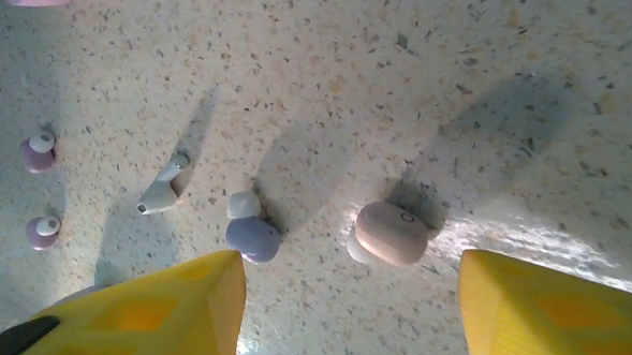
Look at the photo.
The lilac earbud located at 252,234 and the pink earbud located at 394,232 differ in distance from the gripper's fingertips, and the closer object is the pink earbud.
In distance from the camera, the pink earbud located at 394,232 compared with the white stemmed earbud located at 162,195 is closer.
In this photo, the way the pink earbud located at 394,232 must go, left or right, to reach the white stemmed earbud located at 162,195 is left.
